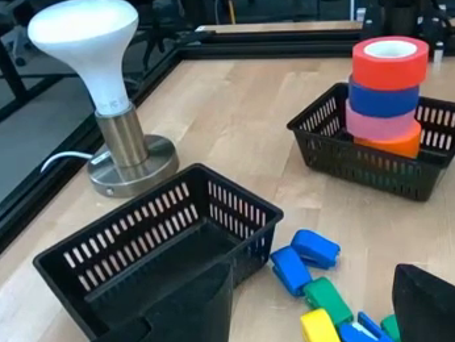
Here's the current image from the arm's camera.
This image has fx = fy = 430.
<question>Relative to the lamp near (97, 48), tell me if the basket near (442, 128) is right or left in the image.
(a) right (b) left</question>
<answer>a</answer>
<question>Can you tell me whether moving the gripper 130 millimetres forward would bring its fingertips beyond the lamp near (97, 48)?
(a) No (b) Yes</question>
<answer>a</answer>
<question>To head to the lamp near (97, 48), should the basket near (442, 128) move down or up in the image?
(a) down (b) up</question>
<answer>b</answer>
